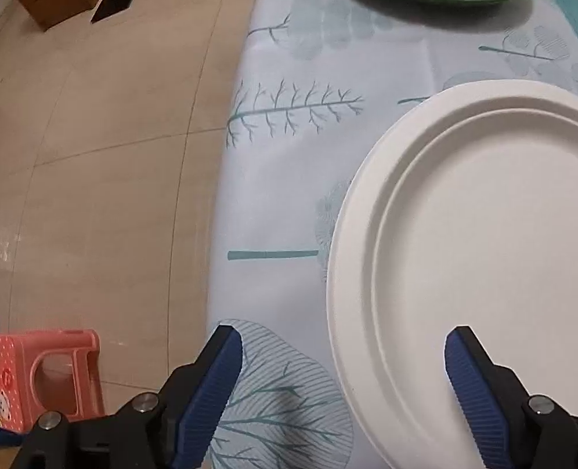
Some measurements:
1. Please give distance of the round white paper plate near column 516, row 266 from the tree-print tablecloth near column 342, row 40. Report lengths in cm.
16.6
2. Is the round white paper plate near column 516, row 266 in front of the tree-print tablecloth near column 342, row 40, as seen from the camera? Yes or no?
Yes.
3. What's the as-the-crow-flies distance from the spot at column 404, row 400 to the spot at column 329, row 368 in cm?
3.5
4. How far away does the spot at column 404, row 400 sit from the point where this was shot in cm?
12.5
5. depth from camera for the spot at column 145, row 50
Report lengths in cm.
127.6
